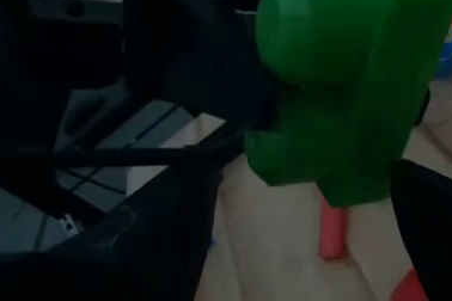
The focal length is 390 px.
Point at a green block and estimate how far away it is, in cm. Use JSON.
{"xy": [353, 20], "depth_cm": 8.3}
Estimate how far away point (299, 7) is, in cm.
8.2
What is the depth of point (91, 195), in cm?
63.3
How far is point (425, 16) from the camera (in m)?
0.084
